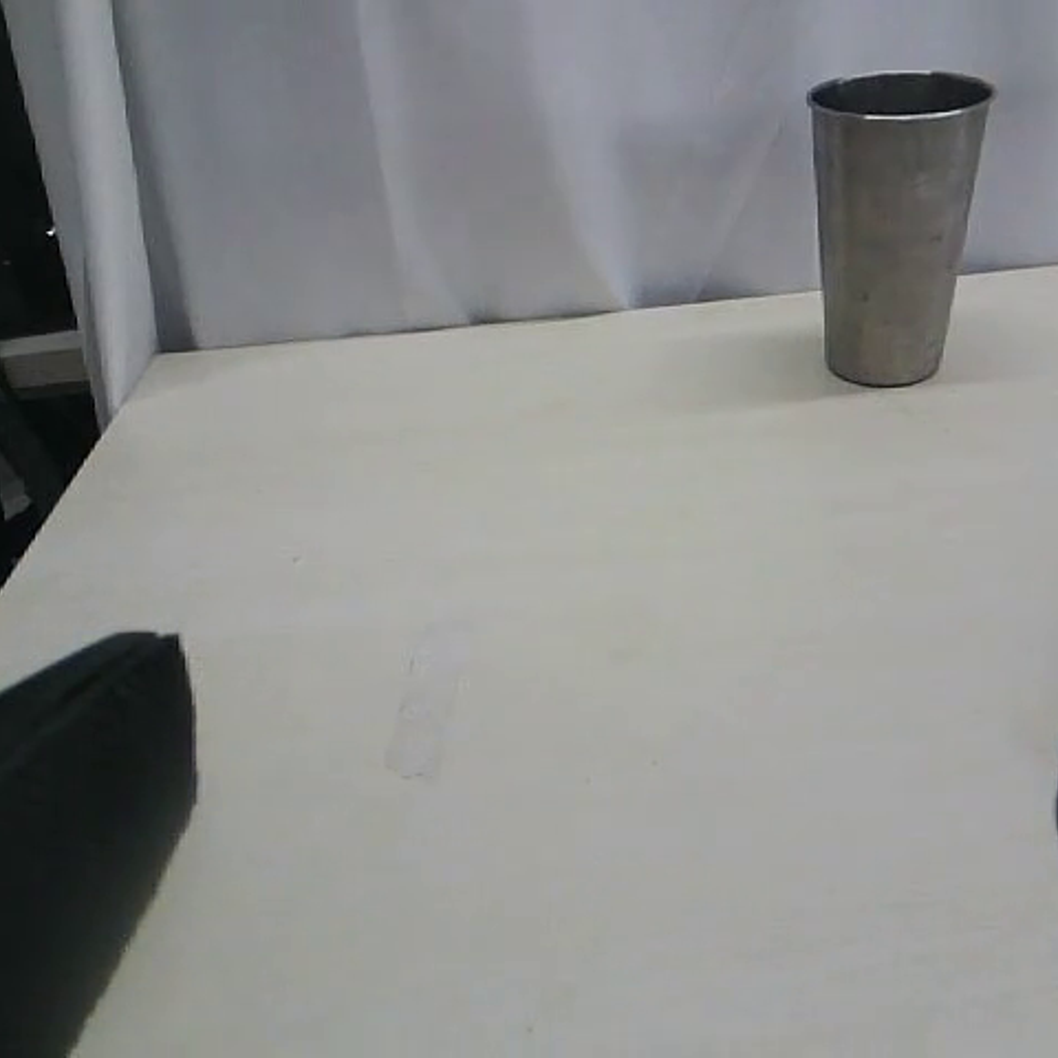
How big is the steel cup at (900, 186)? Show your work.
True size: about 15.9 cm
Edge pixels: (900, 73), (900, 386)
Apparent size = 386 - 73 = 313 px
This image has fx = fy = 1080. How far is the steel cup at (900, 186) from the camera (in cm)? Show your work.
Depth = focal length * true size / apparent size = 1080 * 15.9 / 313 = 54.9 cm
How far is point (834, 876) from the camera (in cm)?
31.1
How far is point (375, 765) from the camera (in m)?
0.360
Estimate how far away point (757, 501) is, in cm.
48.1
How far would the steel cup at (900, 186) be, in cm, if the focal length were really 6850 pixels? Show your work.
Depth = focal length * true size / apparent size = 6850 * 15.9 / 313 = 348.0 cm
